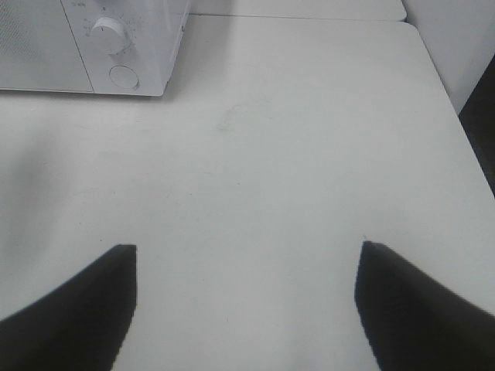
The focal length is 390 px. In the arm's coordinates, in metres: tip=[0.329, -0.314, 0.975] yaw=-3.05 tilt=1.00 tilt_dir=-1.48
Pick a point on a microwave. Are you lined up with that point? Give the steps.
Microwave: pixel (123, 38)
Going straight down, the gripper lands: below the picture
Error right in the picture ≈ -0.132 m
Error up in the picture ≈ 0.333 m
Picture right, in the arm's axes = (cos(yaw), sin(yaw)) = (cos(-3.05), sin(-3.05)) = (-0.996, -0.091)
Picture up, in the arm's axes = (-sin(yaw), cos(yaw)) = (0.091, -0.996)
Move = error right · picture right + error up · picture up = -0.132 · (-0.996, -0.091) + 0.333 · (0.091, -0.996) = (0.162, -0.320) m
Target = tip + move = (0.329, -0.314) + (0.162, -0.320) = (0.491, -0.634) m
Distance to move = √(0.162² + (-0.320)²) = 0.359 m
Lined up (within 0.02 m)? 0.359 ≥ 0.02, so no
